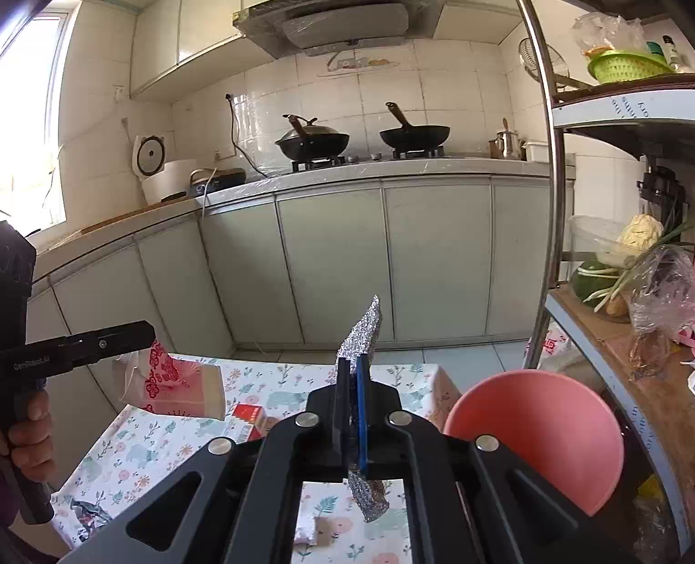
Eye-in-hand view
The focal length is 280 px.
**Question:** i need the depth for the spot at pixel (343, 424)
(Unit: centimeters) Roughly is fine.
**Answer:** Its depth is about 8 cm.

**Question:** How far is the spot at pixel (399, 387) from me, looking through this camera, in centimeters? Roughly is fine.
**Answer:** The depth is 37 cm.

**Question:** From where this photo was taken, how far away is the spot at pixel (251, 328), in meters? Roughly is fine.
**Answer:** Roughly 1.25 m from the viewpoint.

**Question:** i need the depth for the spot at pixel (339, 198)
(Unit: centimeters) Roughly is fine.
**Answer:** Maybe 97 cm.

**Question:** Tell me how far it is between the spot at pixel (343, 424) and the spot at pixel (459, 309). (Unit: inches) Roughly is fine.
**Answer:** Approximately 43 in.

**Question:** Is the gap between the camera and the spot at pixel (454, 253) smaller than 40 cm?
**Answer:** no

